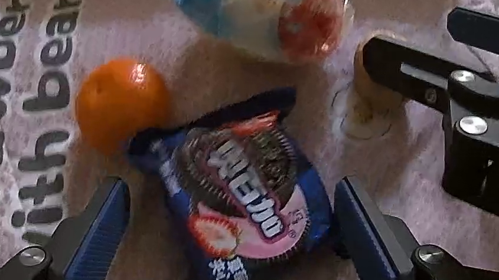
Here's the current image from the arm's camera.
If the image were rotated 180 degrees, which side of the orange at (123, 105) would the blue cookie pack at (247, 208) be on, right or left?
left
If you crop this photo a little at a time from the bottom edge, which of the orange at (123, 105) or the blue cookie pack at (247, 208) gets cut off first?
the blue cookie pack
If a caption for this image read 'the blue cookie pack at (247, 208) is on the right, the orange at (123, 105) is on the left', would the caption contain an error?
no
